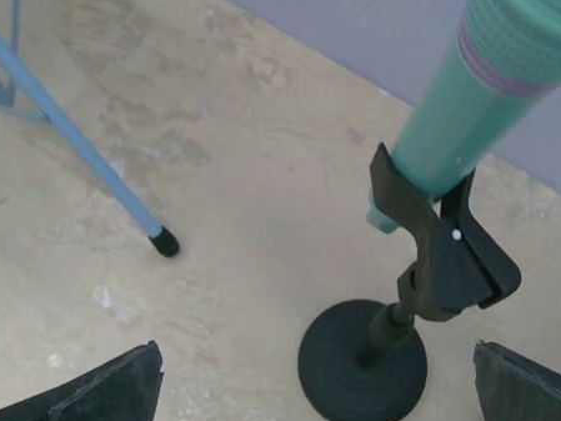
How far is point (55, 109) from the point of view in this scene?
411mm

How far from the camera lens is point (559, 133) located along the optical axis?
48.6cm

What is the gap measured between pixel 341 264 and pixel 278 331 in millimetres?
86

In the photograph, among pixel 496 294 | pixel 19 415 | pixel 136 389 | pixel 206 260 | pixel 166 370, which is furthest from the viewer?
pixel 206 260

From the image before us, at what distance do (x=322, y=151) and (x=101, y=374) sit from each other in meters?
0.456

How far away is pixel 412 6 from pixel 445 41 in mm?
44

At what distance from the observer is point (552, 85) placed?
0.444 feet

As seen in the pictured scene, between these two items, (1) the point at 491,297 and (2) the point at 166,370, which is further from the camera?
(2) the point at 166,370

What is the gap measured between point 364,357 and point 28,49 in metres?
0.479

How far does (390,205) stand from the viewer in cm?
24.1

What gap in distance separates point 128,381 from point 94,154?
341mm

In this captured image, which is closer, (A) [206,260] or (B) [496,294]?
(B) [496,294]

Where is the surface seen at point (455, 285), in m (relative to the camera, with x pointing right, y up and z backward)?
(0.070, -0.030, -0.210)

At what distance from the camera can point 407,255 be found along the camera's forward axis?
503mm

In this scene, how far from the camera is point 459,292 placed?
0.688ft

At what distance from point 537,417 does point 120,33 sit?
2.011 ft

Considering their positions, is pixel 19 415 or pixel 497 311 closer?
pixel 19 415

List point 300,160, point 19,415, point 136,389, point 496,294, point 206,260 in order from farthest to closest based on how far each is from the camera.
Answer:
point 300,160 > point 206,260 > point 496,294 > point 136,389 > point 19,415

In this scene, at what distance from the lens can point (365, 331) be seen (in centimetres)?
45.2

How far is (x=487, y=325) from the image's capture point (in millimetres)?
473

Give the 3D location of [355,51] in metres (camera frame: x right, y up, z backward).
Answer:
(0.081, 0.170, -0.579)

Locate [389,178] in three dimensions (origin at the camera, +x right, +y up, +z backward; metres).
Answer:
(0.047, 0.014, -0.229)

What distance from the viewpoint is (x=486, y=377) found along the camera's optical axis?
0.132 m
